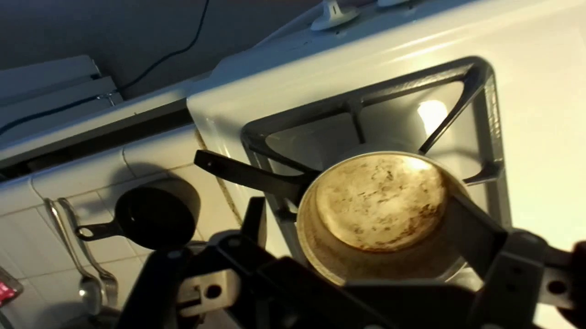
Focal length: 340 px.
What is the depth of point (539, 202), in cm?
37.6
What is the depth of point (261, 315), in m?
0.098
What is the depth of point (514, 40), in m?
0.302
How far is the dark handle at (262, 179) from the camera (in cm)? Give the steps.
Actual size ≈ 10.1 cm
Edge pixels: (200, 168), (306, 188)
Size in pixels = sqrt((306 - 200)^2 + (188 - 168)^2) = 108 px
Depth = focal length * actual size / size in pixels = 340 * 10.1 / 108 = 31.8 cm
